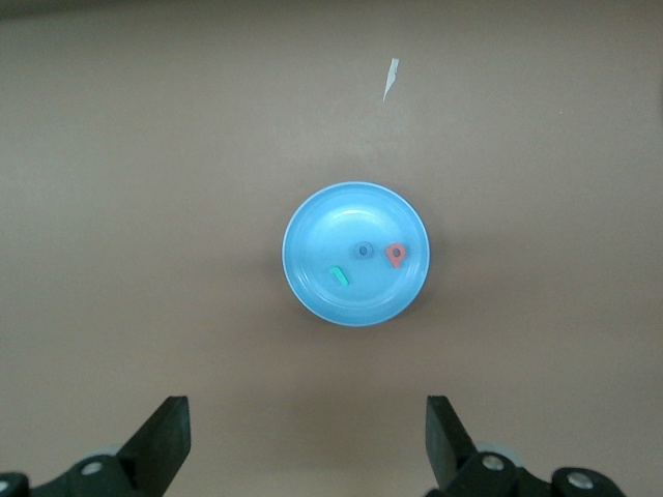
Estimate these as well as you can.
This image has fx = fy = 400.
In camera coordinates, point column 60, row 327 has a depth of 61.0 centimeters.
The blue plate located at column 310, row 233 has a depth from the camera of 55.6 centimeters.
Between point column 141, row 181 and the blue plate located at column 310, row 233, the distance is 25.1 centimeters.
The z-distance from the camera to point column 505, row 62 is 50.8 centimeters.
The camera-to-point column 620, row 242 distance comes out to 53.6 centimeters.
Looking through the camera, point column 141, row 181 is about 56.4 centimeters away.
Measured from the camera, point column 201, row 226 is 56.9 centimeters away.
